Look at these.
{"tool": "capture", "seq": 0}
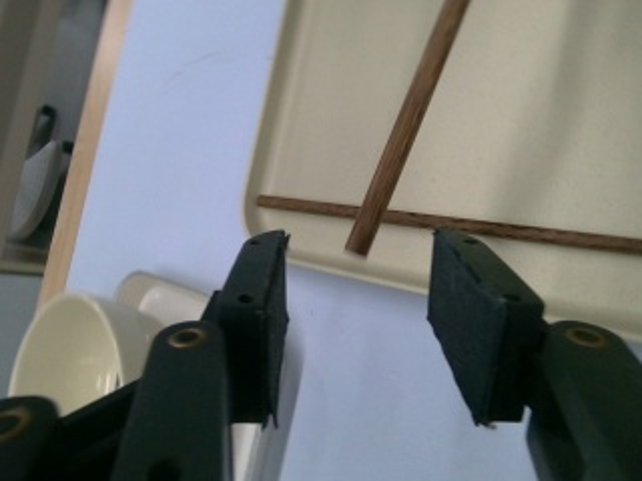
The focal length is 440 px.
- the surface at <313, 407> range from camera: 213 millimetres.
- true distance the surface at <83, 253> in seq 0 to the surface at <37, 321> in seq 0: 125 millimetres.
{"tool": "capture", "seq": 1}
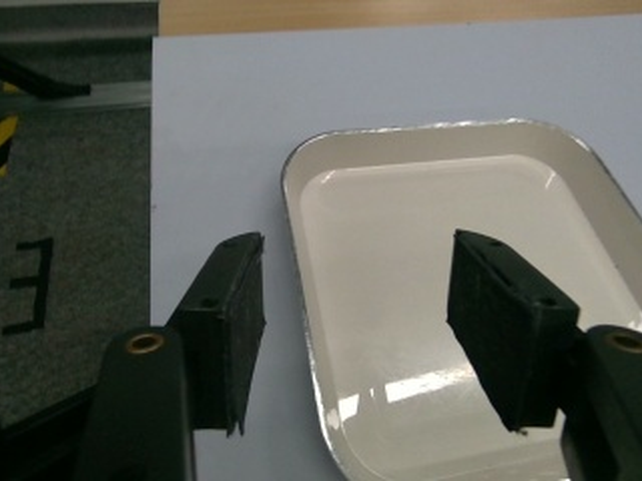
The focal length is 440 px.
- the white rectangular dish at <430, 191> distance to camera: 208 millimetres.
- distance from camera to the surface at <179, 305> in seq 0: 282 millimetres.
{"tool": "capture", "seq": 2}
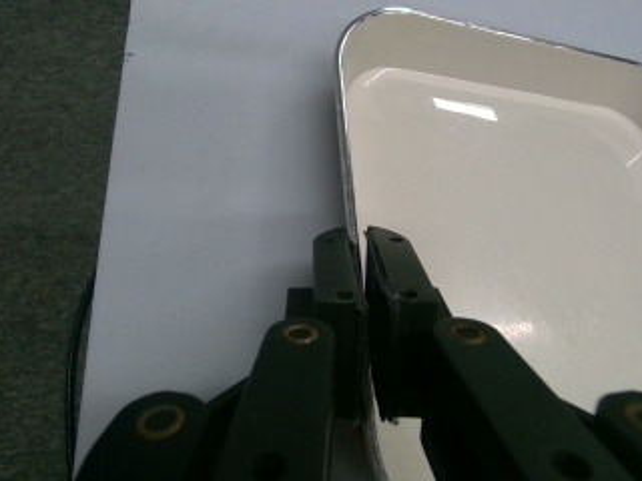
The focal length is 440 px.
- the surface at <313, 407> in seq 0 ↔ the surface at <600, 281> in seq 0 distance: 136 millimetres.
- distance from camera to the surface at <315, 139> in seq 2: 130 millimetres.
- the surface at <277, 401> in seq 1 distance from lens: 151 millimetres.
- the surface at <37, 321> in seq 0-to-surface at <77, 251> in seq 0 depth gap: 120 millimetres.
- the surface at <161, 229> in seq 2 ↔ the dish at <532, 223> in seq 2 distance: 114 millimetres.
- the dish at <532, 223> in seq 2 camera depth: 142 millimetres.
